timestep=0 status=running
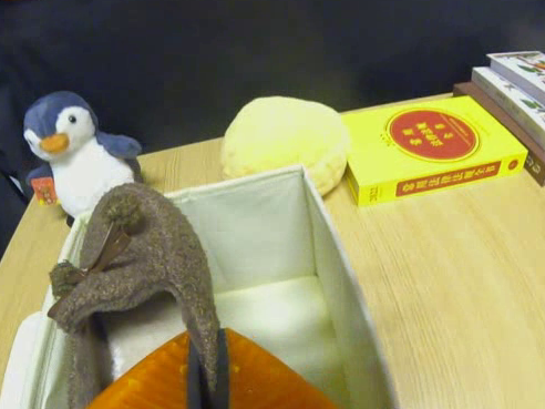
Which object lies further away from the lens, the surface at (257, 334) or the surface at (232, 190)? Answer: The surface at (257, 334).
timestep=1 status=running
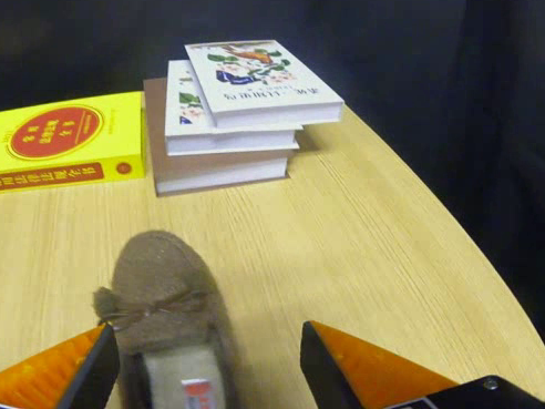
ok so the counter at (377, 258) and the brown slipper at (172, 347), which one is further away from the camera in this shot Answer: The counter.
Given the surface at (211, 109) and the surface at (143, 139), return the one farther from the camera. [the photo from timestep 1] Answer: The surface at (143, 139).
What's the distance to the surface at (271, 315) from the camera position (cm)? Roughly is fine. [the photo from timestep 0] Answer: Approx. 35 centimetres.
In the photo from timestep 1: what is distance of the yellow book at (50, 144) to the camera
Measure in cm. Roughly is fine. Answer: Approx. 40 centimetres.
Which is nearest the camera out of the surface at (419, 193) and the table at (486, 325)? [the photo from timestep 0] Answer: The table at (486, 325).
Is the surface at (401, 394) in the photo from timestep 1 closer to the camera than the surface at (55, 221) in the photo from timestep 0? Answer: Yes.
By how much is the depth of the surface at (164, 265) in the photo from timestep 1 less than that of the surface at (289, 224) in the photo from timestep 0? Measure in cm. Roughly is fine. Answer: 6 centimetres.
